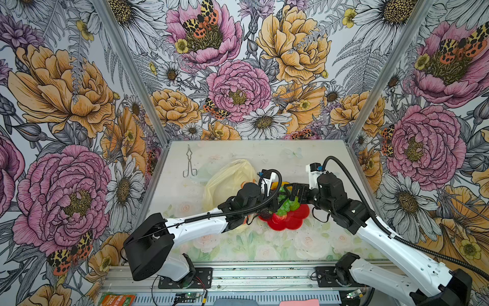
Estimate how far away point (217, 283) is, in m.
0.737
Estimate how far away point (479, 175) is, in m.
0.573
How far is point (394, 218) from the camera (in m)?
0.904
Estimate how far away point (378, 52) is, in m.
0.877
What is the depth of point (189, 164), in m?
1.119
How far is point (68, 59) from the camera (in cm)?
60.4
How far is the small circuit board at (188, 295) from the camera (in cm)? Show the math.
Actual span ~ 10.4 cm
Edge pixels: (174, 295), (201, 295)
Apparent span = 201 - 174 = 27 px
Focal length ~ 190 px
Depth = focal length * actual span / apparent span = 190 * 10.4 / 27 = 73.2 cm
